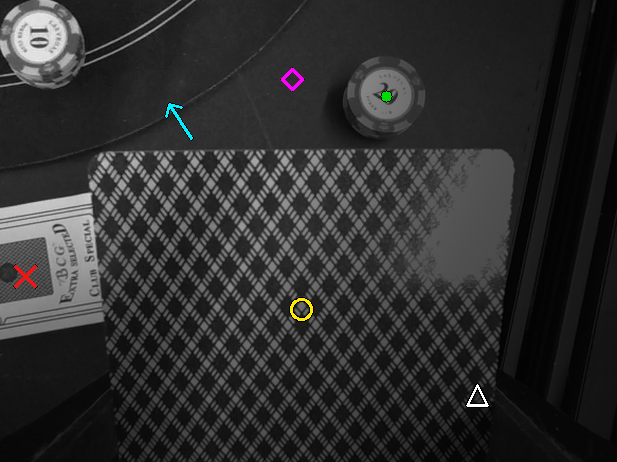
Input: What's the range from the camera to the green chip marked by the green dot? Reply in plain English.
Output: Estimated at 21.0cm.
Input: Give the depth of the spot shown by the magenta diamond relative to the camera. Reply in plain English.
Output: 22.9cm, roughly.
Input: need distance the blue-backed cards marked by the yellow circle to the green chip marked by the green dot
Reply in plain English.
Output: Approximately 17.2cm.
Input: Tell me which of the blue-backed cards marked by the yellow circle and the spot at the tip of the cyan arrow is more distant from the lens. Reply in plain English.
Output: The spot at the tip of the cyan arrow is further.
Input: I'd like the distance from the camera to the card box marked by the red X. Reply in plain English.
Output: Depth: 20.0cm.
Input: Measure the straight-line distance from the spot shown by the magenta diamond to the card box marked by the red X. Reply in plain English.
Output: I'd say 17.0cm.
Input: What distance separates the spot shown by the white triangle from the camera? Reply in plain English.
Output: Depth: 6.7cm.
